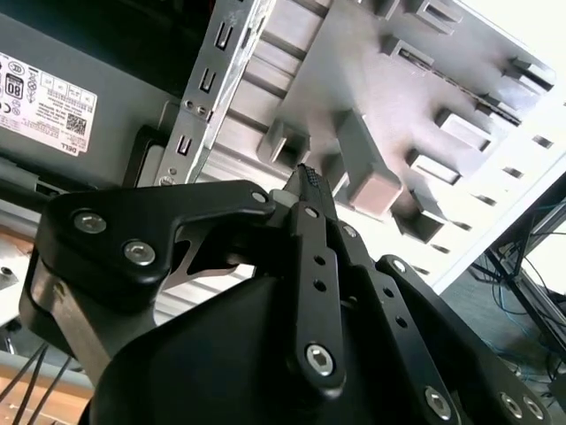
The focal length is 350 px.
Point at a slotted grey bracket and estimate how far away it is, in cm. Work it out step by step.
Location: (286, 146)
Edge pixels: (276, 164), (294, 129)
Size in the image = √((294 − 276)² + (164 − 129)²) = 39 px
Physical size ≈ 4.0 cm
Distance from the camera = focal length × physical size ÷ size in the image = 350 × 4.0 ÷ 39 = 35.9 cm
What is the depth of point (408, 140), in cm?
35.4
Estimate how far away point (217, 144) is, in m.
0.368
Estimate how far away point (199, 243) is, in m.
0.101
